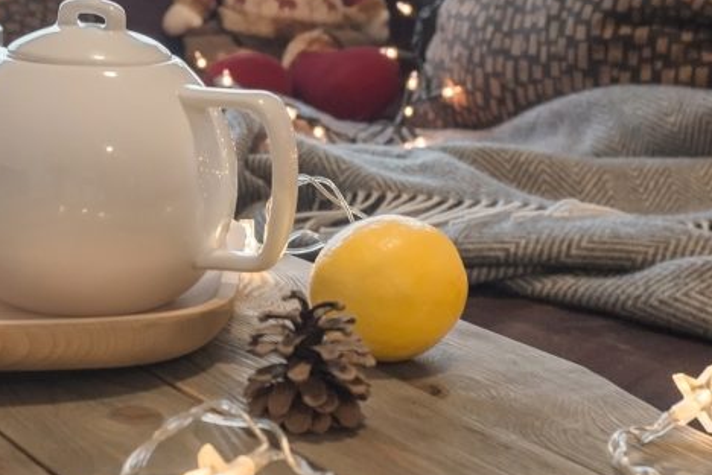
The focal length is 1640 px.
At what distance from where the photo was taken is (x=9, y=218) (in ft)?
2.46

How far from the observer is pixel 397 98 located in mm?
2304

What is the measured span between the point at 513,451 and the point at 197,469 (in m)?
0.14

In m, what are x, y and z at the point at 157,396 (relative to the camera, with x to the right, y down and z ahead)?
(-0.09, 0.07, 0.76)

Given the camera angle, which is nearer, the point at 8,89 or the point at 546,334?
the point at 8,89

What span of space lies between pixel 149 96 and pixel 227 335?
0.51 ft

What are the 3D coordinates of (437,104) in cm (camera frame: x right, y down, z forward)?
(10, -17, 210)

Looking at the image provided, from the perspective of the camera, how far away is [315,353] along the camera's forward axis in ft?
2.35

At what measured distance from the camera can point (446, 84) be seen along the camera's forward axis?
82.4 inches

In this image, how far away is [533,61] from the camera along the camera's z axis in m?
1.99

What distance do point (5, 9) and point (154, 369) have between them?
1.43 m

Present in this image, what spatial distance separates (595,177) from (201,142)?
36.7 inches

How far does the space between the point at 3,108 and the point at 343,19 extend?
1.72m

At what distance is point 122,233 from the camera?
0.75 m

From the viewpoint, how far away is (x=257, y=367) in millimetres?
781

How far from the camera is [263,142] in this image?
163 centimetres

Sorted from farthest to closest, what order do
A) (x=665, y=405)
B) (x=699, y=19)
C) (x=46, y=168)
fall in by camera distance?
(x=699, y=19) > (x=665, y=405) > (x=46, y=168)

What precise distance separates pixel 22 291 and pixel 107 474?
0.51 ft

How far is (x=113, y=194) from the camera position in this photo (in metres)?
0.74

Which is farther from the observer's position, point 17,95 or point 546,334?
point 546,334

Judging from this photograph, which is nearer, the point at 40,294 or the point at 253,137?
the point at 40,294

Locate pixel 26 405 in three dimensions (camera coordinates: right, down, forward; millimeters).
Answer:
(-148, 76, 733)

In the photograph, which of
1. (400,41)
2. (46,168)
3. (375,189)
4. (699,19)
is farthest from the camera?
(400,41)
